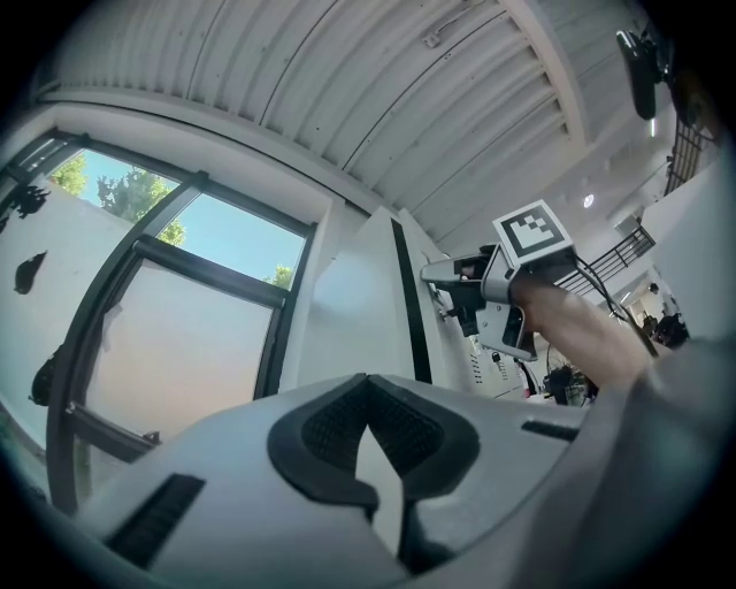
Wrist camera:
Q: Along the camera's depth axis, how much farther is the point at (268, 222) than the point at (465, 311) (inches)? Round it.
A: 35 in
Q: whats closer to the camera the point at (258, 230) or the point at (474, 213)
A: the point at (258, 230)
Q: Range to the point at (418, 153) (inches)? Round it.
A: 43 in
Q: camera-to-point at (432, 264) minus camera-to-point at (386, 394) (inches)? Round it.
A: 6 in
Q: Checking: how far is the point at (432, 264) from the point at (258, 230) (inches)? Round it.
A: 47 in
